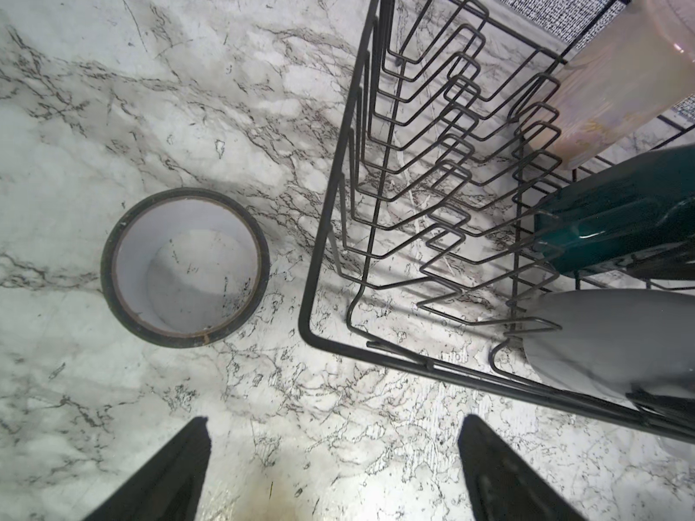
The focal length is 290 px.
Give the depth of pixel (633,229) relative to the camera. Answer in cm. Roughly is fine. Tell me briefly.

Relative to the camera, pixel (633,229) sits at a depth of 21 centimeters.

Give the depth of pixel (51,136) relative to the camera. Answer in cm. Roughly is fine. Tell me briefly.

Relative to the camera, pixel (51,136) sits at a depth of 20 centimeters.

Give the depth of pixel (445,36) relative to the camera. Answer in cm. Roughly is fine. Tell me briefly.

Relative to the camera, pixel (445,36) sits at a depth of 36 centimeters.

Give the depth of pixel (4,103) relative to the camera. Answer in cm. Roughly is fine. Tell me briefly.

Relative to the camera, pixel (4,103) sits at a depth of 19 centimeters.

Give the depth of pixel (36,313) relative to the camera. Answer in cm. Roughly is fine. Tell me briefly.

Relative to the camera, pixel (36,313) sits at a depth of 17 centimeters.

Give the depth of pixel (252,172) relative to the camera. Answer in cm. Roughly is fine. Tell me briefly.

Relative to the camera, pixel (252,172) sits at a depth of 24 centimeters.

